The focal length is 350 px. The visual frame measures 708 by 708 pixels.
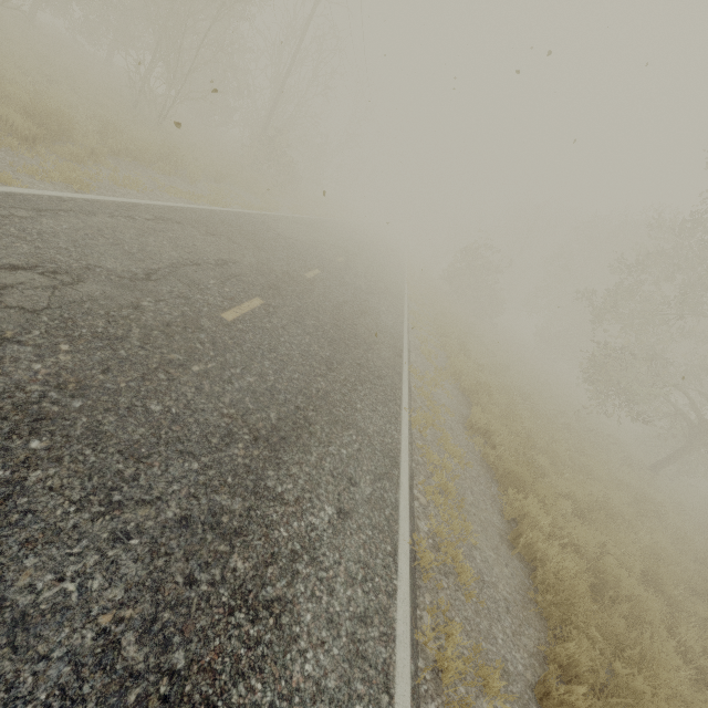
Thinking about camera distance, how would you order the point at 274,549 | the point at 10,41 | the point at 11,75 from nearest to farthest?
the point at 274,549 → the point at 11,75 → the point at 10,41

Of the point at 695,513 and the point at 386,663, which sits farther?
the point at 695,513

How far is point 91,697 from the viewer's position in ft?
5.98

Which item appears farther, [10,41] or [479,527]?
[10,41]

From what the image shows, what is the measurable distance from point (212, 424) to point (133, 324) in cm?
168

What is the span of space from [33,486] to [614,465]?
58.2 feet

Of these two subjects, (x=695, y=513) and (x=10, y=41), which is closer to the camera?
(x=10, y=41)

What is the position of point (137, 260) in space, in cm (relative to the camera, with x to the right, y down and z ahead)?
(-340, -147, 557)

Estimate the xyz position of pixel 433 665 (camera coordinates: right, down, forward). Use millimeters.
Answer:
(738, 2904, 3301)

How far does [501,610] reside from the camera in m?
4.44

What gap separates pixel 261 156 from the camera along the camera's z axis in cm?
2177

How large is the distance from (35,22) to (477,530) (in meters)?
29.6

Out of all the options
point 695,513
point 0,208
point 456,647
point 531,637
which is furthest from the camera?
point 695,513

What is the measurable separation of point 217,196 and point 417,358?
9.09 metres

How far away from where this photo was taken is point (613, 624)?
17.3ft

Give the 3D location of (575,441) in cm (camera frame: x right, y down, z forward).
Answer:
(880, 349, 1404)

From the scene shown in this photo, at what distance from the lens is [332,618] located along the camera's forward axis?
2.92 metres

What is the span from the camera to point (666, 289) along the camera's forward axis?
29.5m

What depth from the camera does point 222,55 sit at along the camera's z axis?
21.9 meters

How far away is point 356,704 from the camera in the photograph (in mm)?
2553

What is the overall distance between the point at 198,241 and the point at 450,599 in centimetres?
783

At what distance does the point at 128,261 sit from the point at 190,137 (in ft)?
55.5

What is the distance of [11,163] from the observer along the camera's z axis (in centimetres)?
614
